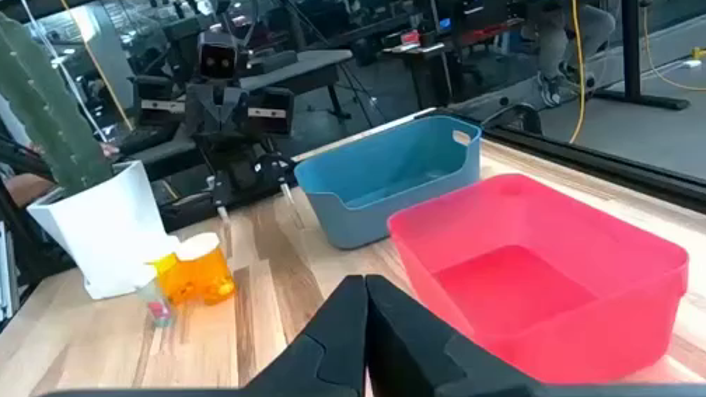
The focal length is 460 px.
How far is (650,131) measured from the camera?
260.7 cm

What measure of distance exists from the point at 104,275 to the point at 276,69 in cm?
78.1

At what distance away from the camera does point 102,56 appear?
130.71 inches

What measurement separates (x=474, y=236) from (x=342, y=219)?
13.5 cm

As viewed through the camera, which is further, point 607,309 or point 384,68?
point 384,68

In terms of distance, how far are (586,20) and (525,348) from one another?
10.265ft

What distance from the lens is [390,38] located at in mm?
3043

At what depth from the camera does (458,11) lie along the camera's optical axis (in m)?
2.323

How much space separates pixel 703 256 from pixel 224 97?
0.483 m

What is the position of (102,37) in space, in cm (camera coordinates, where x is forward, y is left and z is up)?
(328.5, 185.4, 119.4)

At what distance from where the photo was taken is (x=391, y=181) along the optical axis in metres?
0.622

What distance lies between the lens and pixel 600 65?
138.95 inches

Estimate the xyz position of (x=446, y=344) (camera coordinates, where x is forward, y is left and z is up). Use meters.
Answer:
(0.070, -0.014, -0.022)

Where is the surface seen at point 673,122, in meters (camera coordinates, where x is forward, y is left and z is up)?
(2.626, -1.775, 0.418)

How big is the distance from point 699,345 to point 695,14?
17.539 ft

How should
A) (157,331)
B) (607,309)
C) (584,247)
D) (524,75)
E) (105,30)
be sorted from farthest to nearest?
1. (524,75)
2. (105,30)
3. (157,331)
4. (584,247)
5. (607,309)

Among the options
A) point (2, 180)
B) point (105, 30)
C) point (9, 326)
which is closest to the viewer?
point (9, 326)

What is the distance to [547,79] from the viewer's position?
340.1 cm

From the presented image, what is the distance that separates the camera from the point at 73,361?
1.466ft

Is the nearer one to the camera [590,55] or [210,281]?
[210,281]

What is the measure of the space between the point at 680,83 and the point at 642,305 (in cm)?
363.2

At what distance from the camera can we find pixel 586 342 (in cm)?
25.5
